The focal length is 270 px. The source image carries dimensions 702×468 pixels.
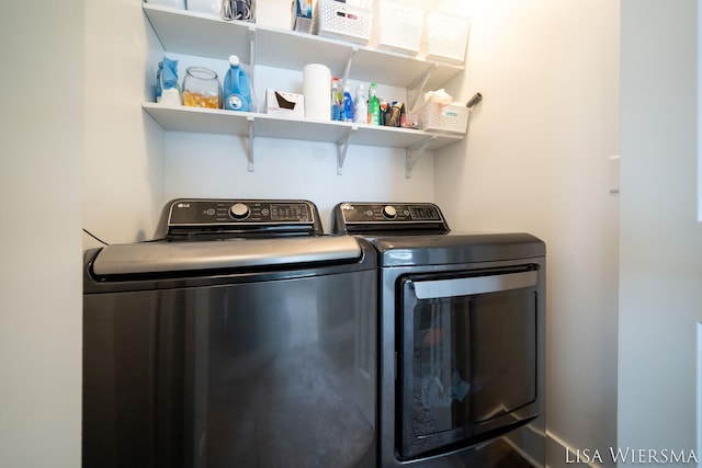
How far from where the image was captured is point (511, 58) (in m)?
1.23

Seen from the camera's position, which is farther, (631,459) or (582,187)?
(582,187)

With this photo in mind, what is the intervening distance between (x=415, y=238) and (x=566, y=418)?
0.94m

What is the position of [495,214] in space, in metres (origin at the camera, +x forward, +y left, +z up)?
(1.32, -0.71, 0.10)

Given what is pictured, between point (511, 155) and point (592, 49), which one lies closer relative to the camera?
point (592, 49)

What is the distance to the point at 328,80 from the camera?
1279mm

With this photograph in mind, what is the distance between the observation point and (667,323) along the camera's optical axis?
1.69ft

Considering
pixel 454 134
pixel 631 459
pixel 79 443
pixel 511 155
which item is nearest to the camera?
pixel 79 443

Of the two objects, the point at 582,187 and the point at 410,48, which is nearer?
the point at 582,187

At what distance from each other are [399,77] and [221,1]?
95 cm

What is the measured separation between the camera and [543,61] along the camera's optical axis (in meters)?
1.09

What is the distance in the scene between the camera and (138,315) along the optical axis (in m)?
0.56

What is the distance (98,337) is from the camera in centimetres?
54

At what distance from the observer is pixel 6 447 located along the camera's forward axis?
0.35 m

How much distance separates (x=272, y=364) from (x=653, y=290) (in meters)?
0.82

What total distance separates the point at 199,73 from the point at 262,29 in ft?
1.12

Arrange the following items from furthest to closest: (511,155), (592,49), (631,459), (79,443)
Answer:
(511,155) → (592,49) → (631,459) → (79,443)

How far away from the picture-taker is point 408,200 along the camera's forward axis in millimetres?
1743

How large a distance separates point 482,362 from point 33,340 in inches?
42.0

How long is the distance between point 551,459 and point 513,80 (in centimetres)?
159

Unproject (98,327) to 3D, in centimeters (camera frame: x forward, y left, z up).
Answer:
(54, 51, -19)

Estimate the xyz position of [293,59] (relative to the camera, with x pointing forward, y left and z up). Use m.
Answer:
(1.38, 0.30, 0.90)

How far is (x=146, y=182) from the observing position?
1076 mm
